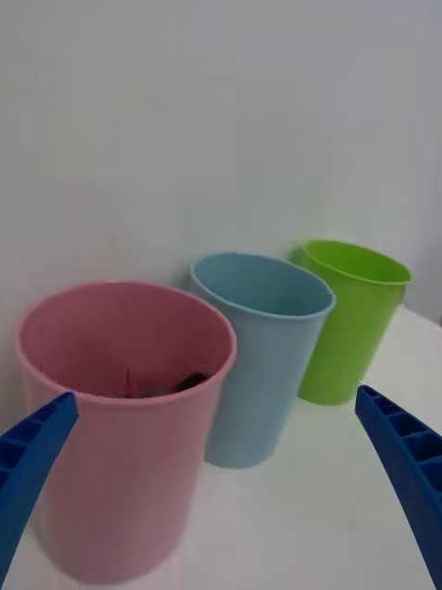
> What is the distance between the camera and point column 357, row 512 (cm)?
~42.5 cm
> Is the pink bin located at column 120, row 435 or is point column 366, row 382 the farther one from the camera?
point column 366, row 382
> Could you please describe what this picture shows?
A pink, a light blue and a green tapered bin stand in a row on a white surface against a pale wall, with the blue fingers of a gripper visible at the left and right edges.
> does the camera sit more than 80 cm from point column 349, row 73
no
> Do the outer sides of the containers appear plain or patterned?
Plain, without any pattern
> What's nearer the camera in this picture, point column 321, row 321 or point column 323, row 222?
point column 321, row 321
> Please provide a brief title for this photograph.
Three Colourful Bins in a Row
